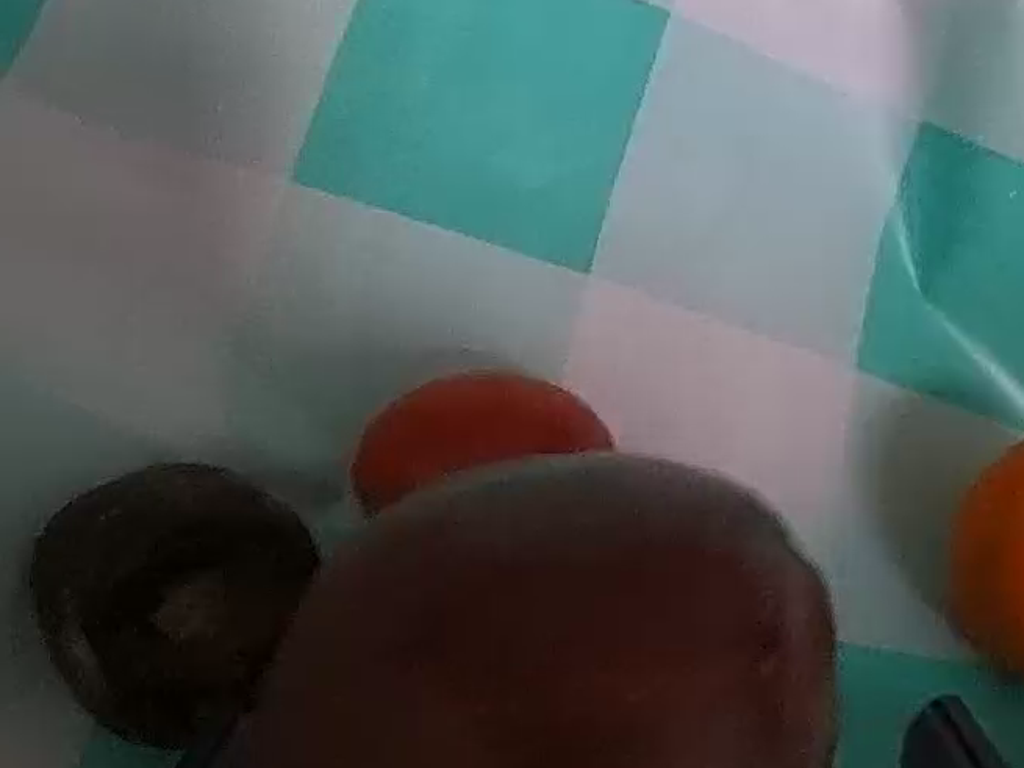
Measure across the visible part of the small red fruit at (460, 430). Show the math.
Physical size ~ 3.4 cm
Opposite edges: (352, 460), (578, 398)
Apparent size = sqrt((578 - 352)**2 + (460 - 398)**2) = 234 px
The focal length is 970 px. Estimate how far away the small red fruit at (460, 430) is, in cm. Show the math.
Depth = focal length * physical size / apparent size = 970 * 3.4 / 234 = 14.1 cm
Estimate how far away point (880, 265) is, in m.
0.184
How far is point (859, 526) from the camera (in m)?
0.173
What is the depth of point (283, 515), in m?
0.126
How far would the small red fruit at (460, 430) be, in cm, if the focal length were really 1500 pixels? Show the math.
Depth = focal length * physical size / apparent size = 1500 * 3.4 / 234 = 21.8 cm
